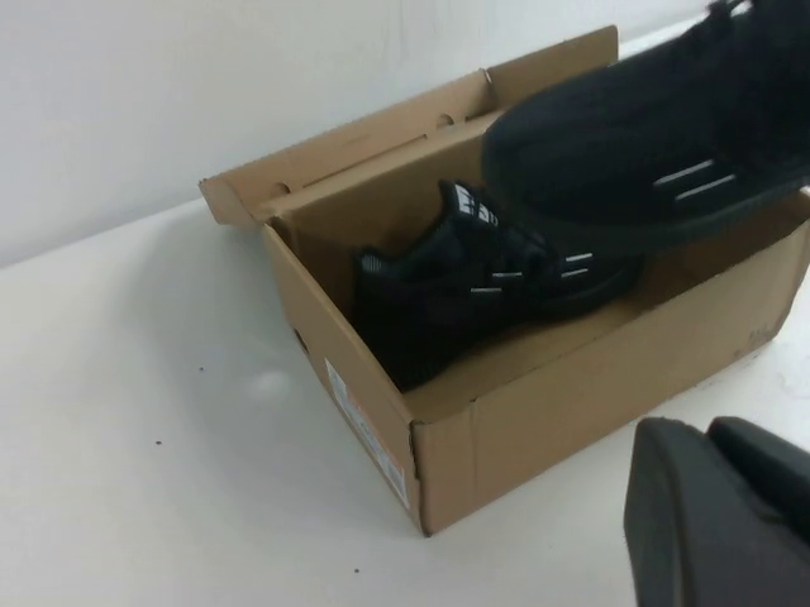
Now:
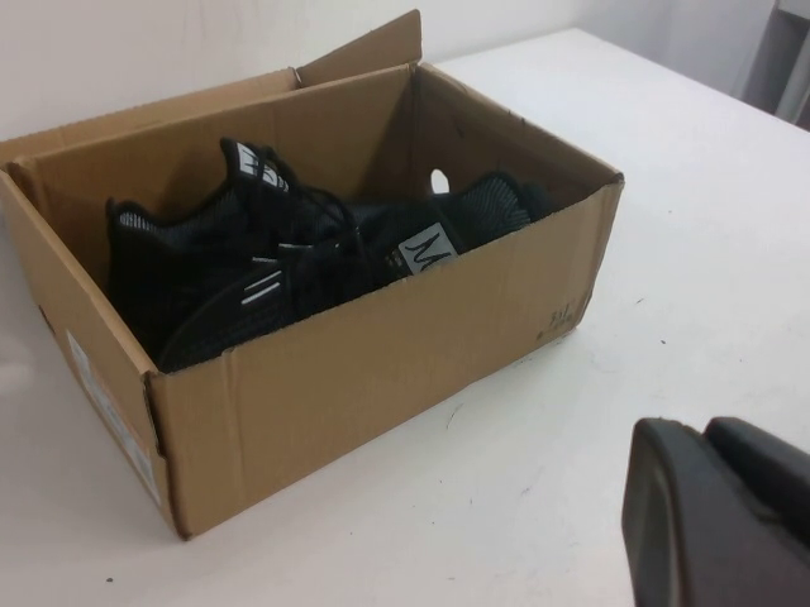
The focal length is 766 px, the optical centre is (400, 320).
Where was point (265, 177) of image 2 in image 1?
[480, 215]
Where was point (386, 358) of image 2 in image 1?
[596, 389]
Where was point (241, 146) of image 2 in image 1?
[458, 187]
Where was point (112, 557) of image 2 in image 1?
[370, 546]
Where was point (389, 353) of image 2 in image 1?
[598, 385]
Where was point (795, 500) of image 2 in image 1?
on the gripper
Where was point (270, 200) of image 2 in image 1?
[483, 235]
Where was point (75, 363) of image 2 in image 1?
[327, 380]
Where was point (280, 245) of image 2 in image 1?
[493, 275]
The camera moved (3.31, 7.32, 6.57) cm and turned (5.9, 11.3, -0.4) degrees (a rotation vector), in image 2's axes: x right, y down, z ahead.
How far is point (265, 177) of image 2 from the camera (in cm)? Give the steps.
Same point in image 1: (480, 215)
Lens distortion: small
With the camera's turn undone = (480, 215) rotated by (-5.9, -11.3, 0.4) degrees = (329, 295)
Disparity in y = 295 - 177 = 118 px
Pixels from centre = 295 - 320 = -25 px
Depth = (focal length * move down - pixels from centre * move ahead) / disparity = (766 * 7.32 - (-25) * 6.57) / 118 = (5607.12 - (-164.25)) / 118 = 5771.37 / 118 = 48.9 cm
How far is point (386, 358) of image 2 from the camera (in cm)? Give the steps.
Same point in image 1: (596, 389)
Lens distortion: small
With the camera's turn undone = (596, 389) rotated by (-5.9, -11.3, 0.4) degrees = (442, 467)
Disparity in y = 467 - 358 = 109 px
Pixels from centre = 467 - 320 = 147 px
Depth = (focal length * move down - pixels from centre * move ahead) / disparity = (766 * 7.32 - 147 * 6.57) / 109 = (5607.12 - 965.79) / 109 = 4641.33 / 109 = 42.6 cm
